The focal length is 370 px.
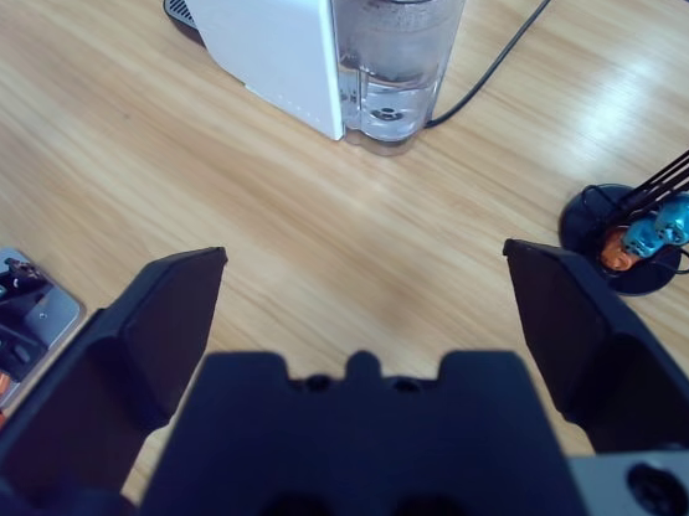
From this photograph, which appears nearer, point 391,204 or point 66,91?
point 391,204

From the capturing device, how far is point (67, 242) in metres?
0.366

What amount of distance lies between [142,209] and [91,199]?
0.178 feet

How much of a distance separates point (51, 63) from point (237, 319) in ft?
1.258

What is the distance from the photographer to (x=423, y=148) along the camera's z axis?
379mm

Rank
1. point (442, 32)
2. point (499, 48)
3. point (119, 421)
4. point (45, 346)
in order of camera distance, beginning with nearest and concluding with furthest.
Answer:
point (119, 421)
point (442, 32)
point (45, 346)
point (499, 48)

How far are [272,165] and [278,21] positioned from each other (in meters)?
0.131

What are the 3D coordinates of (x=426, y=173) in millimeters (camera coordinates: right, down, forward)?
(83, -86, 370)

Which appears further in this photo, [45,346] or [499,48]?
[499,48]

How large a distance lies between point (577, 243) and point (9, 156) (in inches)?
22.83

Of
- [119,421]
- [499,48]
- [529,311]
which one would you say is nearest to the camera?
[119,421]

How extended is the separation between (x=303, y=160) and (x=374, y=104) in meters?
0.098

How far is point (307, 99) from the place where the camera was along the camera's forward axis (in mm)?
350

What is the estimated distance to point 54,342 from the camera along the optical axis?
1.076ft

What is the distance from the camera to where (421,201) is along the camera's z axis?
360 mm

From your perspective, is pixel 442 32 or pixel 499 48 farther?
pixel 499 48

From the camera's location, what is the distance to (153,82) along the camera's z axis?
422 millimetres

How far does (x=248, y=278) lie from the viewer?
0.345 m

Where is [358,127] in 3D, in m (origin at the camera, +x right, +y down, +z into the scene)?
(0.013, -0.125, 0.356)

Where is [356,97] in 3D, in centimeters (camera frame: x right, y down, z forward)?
(1.1, -13.7, 31.9)

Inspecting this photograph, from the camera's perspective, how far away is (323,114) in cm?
35.3

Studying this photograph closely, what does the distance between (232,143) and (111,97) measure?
0.152 m

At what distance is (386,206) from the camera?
0.361m
